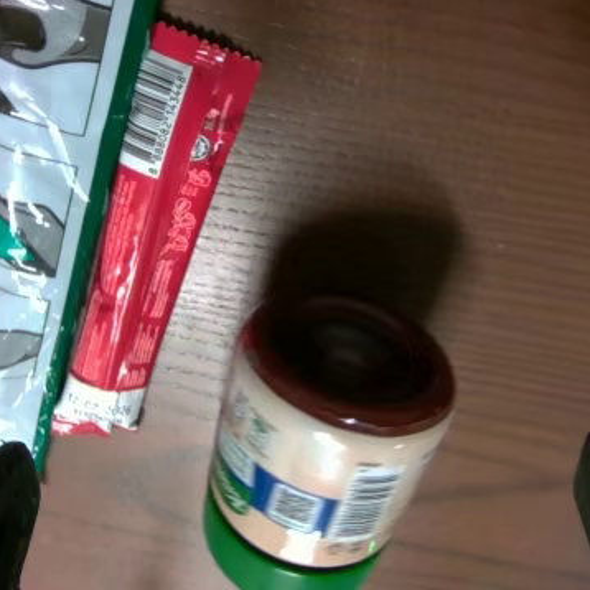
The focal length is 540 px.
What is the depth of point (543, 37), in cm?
14.6
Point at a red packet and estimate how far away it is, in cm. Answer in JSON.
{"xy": [196, 78], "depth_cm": 14.8}
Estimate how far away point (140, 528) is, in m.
0.25
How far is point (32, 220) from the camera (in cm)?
15.9
